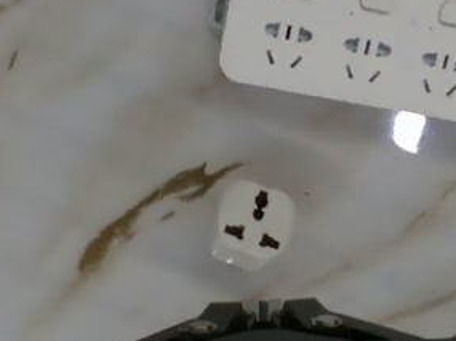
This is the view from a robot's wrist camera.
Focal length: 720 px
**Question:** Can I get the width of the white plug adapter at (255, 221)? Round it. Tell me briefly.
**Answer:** Just about 4 cm.

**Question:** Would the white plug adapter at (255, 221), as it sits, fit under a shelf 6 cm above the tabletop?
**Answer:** yep

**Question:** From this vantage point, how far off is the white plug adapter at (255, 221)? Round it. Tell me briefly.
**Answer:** I'd say 38 cm.

